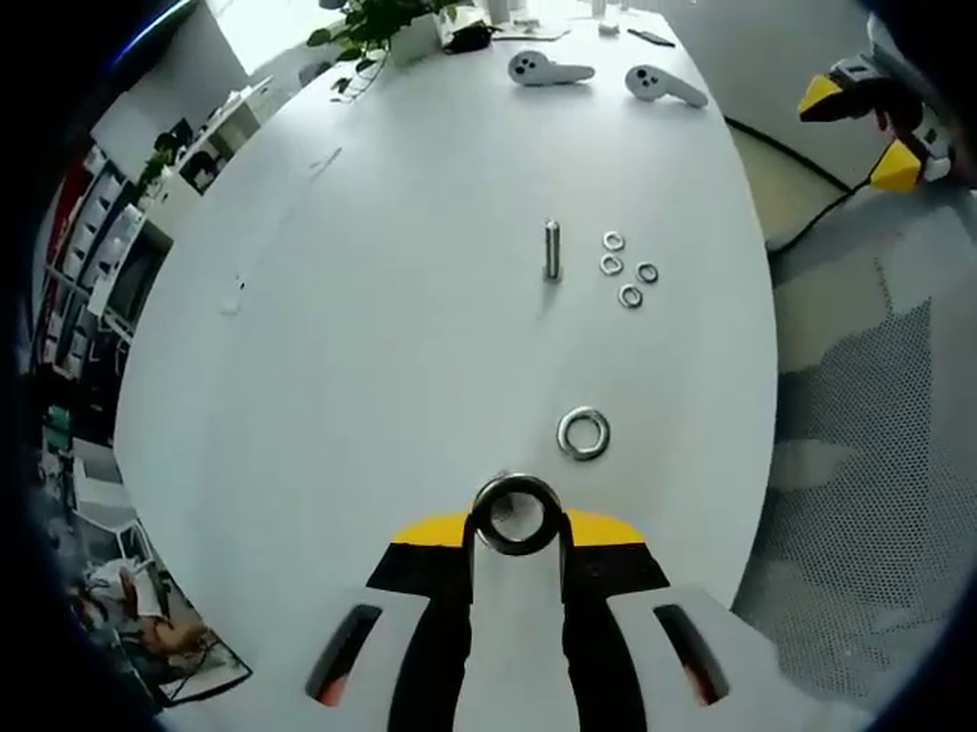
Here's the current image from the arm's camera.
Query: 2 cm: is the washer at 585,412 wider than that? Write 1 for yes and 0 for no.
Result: 1
